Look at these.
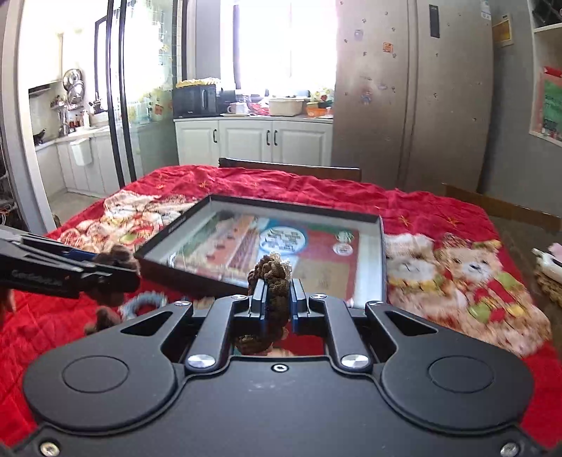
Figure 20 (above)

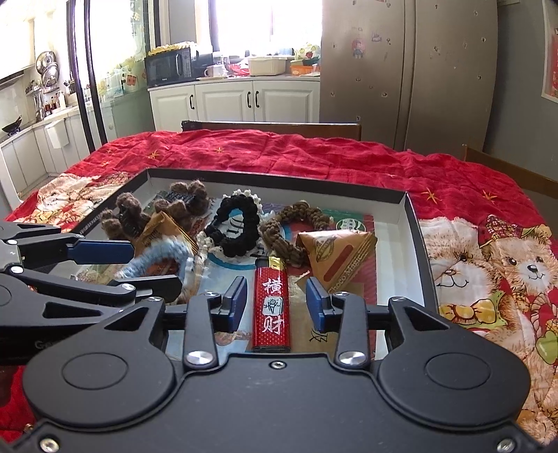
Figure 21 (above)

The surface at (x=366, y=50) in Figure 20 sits 1091 mm from the camera.
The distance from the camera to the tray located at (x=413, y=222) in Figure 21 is 209 mm.
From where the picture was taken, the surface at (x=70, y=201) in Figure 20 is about 2520 mm away.
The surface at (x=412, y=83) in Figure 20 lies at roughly 1097 mm from the camera.
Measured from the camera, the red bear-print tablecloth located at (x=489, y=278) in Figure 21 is 186 mm away.
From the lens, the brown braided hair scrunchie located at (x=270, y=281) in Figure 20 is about 135 mm away.
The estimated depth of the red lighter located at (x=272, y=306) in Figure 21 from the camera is 167 mm.
